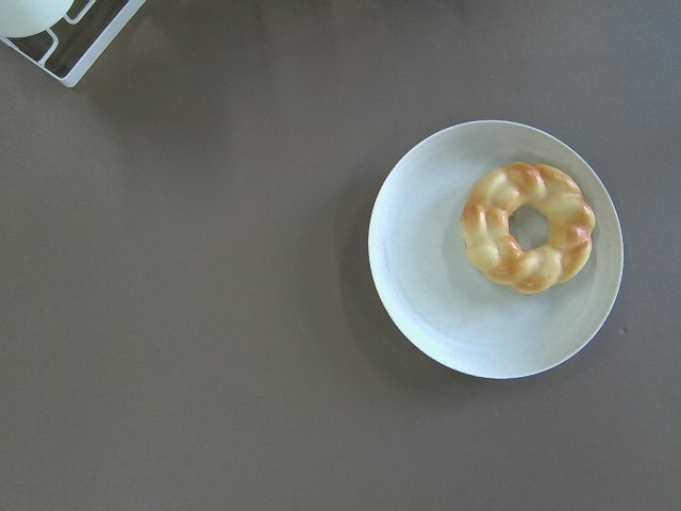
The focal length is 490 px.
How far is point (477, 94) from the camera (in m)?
0.41
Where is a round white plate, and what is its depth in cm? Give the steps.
Location: (483, 329)
Edge pixels: (437, 132), (554, 365)
Span in pixels = sqrt((554 - 437)^2 + (365 - 132)^2) = 261 px
Real span ≈ 19.7 cm
Distance = focal length * real span / span in pixels = 490 * 19.7 / 261 = 37.0 cm
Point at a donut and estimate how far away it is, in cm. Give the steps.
Location: (516, 185)
Edge pixels: (467, 202), (590, 251)
Span in pixels = sqrt((590 - 467)^2 + (251 - 202)^2) = 132 px
Real span ≈ 9.9 cm
Distance = focal length * real span / span in pixels = 490 * 9.9 / 132 = 36.8 cm
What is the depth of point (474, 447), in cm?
37.7
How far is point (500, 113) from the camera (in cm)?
41.2
